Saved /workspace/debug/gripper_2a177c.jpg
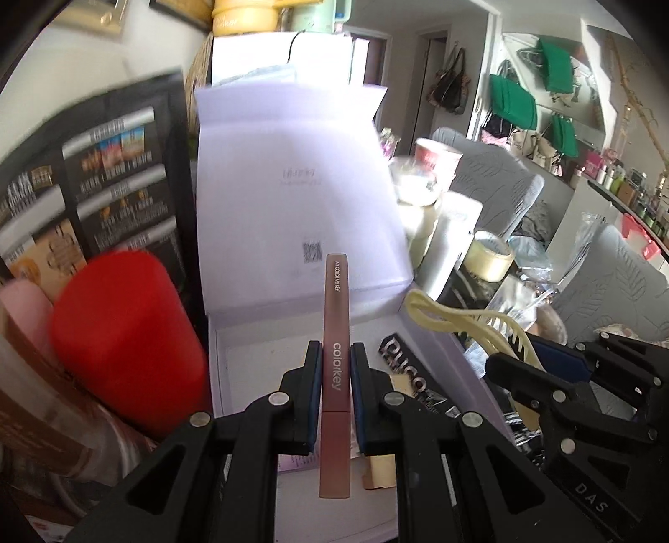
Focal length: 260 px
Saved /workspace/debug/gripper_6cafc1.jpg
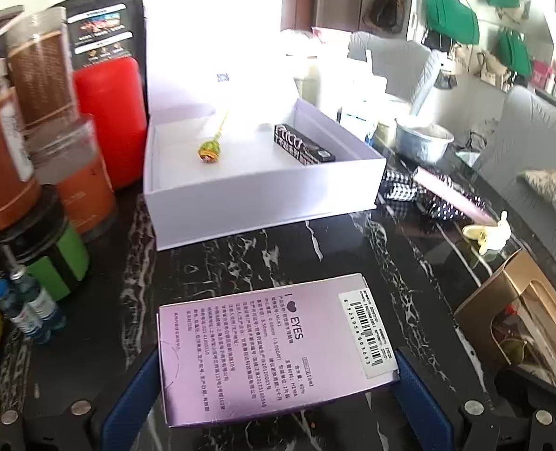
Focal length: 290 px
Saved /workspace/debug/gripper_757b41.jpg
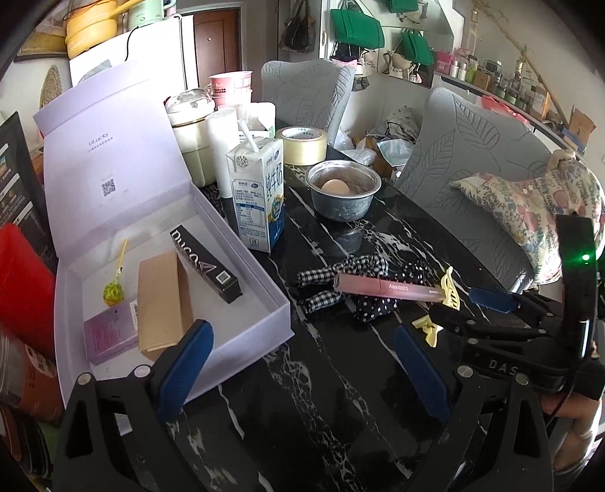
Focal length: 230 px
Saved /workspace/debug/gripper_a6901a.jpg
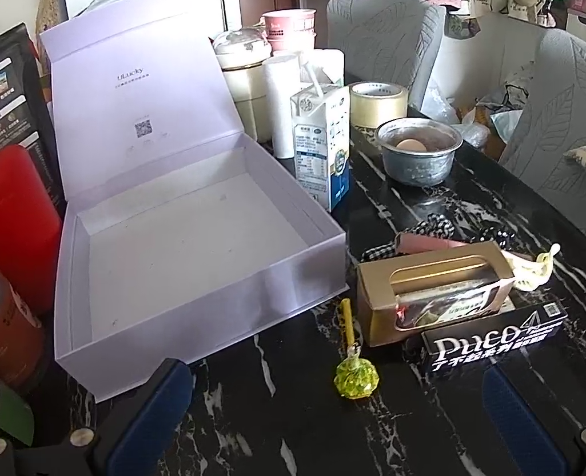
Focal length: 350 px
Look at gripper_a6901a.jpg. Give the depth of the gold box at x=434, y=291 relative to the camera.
Estimated at 7.7 in.
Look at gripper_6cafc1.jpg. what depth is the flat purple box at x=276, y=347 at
Roughly 3.9 in.
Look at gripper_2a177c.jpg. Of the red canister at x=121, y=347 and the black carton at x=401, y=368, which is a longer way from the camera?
The black carton is the farther one.
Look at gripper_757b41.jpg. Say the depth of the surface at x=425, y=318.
Somewhere near 7.6 in.
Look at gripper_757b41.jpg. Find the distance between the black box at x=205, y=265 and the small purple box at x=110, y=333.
roughly 5.1 in
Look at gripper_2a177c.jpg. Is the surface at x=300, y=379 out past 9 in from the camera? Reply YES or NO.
NO
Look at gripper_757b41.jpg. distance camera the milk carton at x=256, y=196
It's about 8.5 in away.
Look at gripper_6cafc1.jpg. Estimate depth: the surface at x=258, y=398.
I'd estimate 3.4 in.
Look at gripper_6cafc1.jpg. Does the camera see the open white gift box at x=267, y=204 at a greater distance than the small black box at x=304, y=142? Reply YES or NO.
NO
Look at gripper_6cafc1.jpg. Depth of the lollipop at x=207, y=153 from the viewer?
Estimated at 13.1 in.
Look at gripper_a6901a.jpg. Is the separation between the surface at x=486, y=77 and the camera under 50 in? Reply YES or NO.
NO
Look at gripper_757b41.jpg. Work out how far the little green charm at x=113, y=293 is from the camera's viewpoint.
7.4 in from the camera.
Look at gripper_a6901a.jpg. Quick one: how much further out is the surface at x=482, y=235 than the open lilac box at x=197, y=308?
The surface at x=482, y=235 is 3.6 in farther back.
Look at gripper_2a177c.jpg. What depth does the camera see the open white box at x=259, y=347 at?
10.3 in.
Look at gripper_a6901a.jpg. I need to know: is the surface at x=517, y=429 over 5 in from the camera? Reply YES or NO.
NO
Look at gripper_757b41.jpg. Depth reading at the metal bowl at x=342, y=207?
Maybe 10.9 in.
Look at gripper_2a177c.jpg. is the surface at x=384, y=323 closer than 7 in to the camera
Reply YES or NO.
NO
